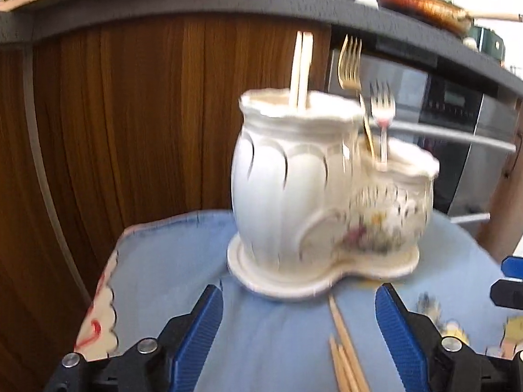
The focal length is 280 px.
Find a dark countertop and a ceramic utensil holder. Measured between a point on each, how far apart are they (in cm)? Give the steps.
Dark countertop: pixel (191, 3), depth ≈ 25.7 cm
Ceramic utensil holder: pixel (319, 200), depth ≈ 17.0 cm
Offset in the image plane ≈ 29.9 cm
Depth offset = 25.7 - 17.0 = 8.7 cm
Straight-line distance = sqrt(offset in the image plane^2 + depth offset^2) = sqrt(29.9^2 + 8.7^2) = 31.1 cm
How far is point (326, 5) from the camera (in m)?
0.31
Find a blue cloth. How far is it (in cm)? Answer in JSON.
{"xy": [264, 378], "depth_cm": 16.3}
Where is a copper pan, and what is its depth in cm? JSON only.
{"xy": [428, 10], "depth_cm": 55.0}
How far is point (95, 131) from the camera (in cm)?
32.4
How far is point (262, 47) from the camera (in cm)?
34.3
